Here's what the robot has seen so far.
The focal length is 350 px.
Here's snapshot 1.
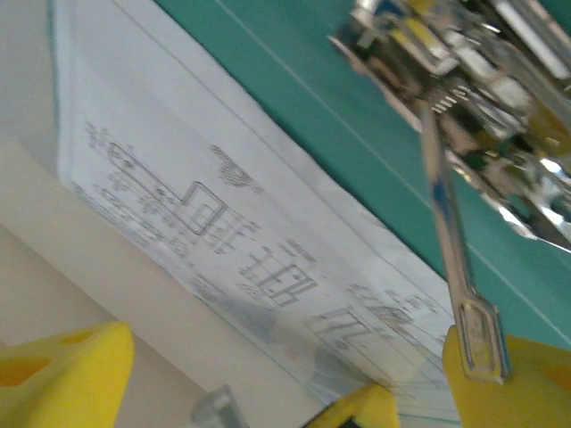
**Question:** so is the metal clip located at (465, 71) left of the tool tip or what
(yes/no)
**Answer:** no

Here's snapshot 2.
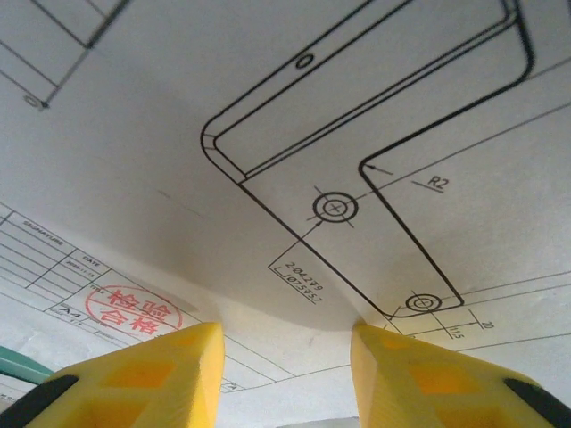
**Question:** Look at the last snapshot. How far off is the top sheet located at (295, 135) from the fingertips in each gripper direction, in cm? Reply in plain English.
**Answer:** My fingers reach the top sheet located at (295, 135) once I move 0.0 cm right, 6.0 cm up and 1.8 cm back.

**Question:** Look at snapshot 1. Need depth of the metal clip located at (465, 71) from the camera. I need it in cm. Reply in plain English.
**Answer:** The camera is separated from the metal clip located at (465, 71) by 8.3 cm.

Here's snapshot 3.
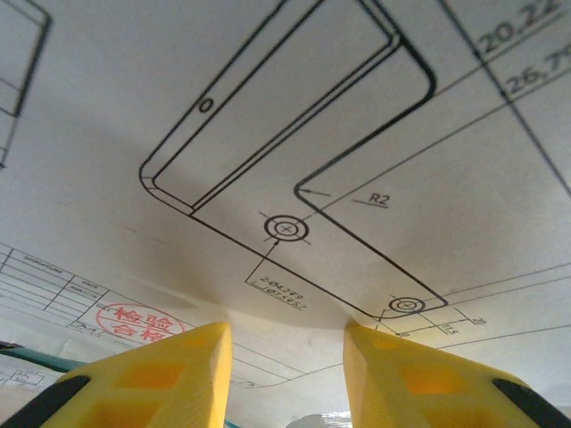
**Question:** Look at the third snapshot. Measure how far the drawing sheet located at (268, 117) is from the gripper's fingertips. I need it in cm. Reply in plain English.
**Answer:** The separation between the fingertips and the drawing sheet located at (268, 117) measures 6.8 cm.

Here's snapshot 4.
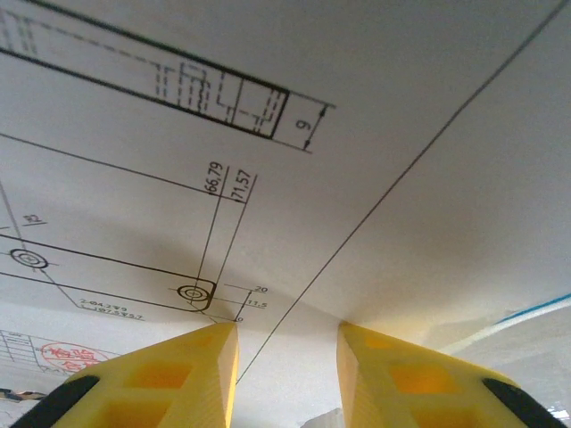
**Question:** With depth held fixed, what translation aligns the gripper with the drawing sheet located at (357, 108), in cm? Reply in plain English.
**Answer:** Aiming the tool tip at the drawing sheet located at (357, 108) without moving forward requires 0.8 cm right and 6.4 cm up.

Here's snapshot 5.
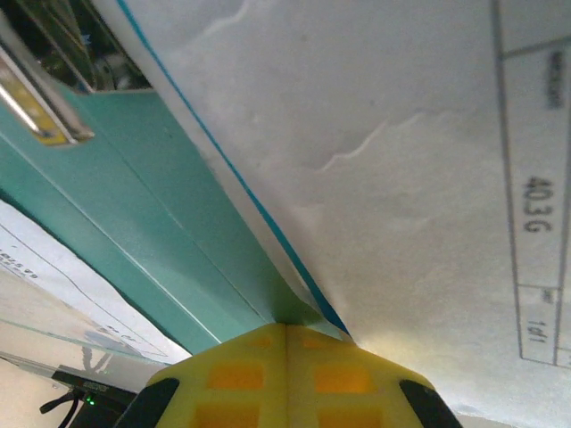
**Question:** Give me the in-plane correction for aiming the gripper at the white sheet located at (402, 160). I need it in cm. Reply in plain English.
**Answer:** To point right at the white sheet located at (402, 160), I need to shift 1.3 cm right and 5.9 cm up.

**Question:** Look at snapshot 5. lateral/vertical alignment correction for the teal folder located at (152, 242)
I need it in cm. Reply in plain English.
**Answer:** Aligning the claw with the teal folder located at (152, 242) in the end effector's frame takes 3.3 cm left and 2.8 cm up.

